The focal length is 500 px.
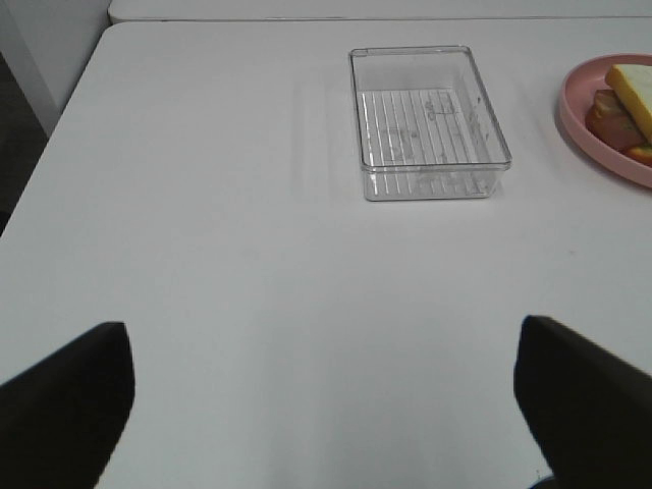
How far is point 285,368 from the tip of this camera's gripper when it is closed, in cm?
25.9

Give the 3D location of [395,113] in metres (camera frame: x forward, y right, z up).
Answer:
(0.560, 0.080, 0.121)

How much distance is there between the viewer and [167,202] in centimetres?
47.2

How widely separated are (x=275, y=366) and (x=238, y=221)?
0.145 metres

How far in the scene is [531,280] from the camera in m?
0.418

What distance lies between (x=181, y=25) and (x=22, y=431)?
0.680 meters

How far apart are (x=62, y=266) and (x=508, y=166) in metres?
0.390

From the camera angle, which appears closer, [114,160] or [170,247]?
[170,247]

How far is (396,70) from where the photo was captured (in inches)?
22.54

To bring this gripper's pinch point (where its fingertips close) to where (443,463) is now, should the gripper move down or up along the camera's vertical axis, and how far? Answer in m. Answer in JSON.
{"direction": "down", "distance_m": 0.123}

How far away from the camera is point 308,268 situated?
1.396ft

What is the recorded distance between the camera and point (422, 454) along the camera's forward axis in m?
0.328

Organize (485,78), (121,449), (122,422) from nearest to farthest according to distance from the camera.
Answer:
(122,422)
(121,449)
(485,78)

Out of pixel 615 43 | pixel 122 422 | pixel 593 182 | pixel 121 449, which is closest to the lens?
pixel 122 422

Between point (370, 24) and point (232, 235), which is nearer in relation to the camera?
point (232, 235)

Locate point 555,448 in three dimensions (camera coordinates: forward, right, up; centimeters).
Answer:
(10.5, 4.8, -4.7)

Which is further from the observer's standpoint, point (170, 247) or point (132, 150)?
point (132, 150)

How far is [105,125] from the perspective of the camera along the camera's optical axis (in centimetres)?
54.3

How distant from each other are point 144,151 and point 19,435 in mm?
473

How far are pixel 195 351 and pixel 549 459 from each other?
0.307 m

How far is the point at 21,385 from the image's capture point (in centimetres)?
8.7

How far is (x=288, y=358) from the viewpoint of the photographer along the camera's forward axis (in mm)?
372

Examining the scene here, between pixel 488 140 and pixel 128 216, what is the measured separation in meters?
0.346

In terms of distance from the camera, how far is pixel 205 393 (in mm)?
355

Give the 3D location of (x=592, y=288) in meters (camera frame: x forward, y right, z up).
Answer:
(0.414, 0.219, -0.054)

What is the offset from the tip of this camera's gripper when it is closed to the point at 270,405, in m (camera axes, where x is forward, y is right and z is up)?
(0.228, -0.037, -0.095)

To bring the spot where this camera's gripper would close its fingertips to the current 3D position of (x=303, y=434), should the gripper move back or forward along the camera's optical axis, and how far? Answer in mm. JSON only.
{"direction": "forward", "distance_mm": 216}
